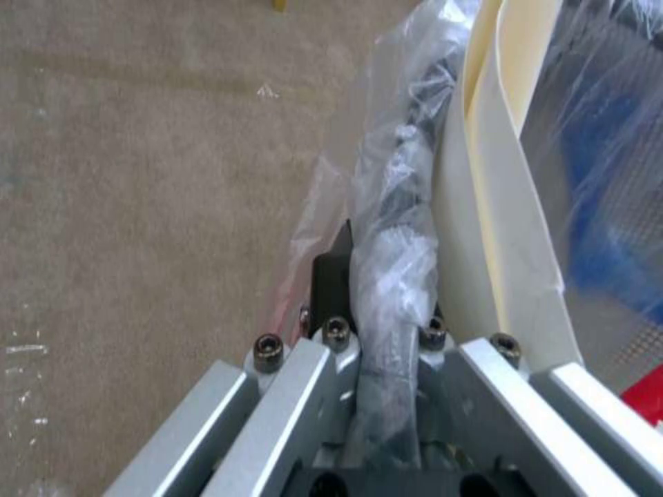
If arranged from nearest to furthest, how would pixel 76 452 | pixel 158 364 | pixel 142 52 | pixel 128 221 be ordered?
pixel 76 452, pixel 158 364, pixel 128 221, pixel 142 52

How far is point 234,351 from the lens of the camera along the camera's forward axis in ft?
1.670

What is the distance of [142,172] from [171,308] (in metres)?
0.213

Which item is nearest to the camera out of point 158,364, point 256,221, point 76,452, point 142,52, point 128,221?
point 76,452

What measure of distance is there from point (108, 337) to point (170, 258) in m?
0.123

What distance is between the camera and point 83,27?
69.1 cm

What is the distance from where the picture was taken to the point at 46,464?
0.379m

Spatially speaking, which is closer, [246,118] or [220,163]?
[220,163]

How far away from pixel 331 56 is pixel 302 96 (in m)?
0.204

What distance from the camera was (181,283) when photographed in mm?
525

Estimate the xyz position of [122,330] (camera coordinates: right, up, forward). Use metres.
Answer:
(-0.289, -0.087, 0.467)

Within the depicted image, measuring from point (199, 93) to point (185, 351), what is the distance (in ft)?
1.480

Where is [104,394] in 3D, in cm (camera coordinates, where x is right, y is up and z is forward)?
(-28.8, -14.1, 42.8)

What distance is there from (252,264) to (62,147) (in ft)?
1.138

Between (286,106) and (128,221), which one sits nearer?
(128,221)

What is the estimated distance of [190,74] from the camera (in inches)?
29.72

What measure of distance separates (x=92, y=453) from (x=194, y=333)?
0.157m

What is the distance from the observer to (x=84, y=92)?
62.3 centimetres

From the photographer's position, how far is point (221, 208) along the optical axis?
0.613m

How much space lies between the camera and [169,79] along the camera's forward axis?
0.721m

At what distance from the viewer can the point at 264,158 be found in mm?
710

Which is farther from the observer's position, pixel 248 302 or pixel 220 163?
pixel 220 163

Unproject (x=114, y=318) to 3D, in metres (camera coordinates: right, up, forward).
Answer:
(-0.303, -0.074, 0.470)
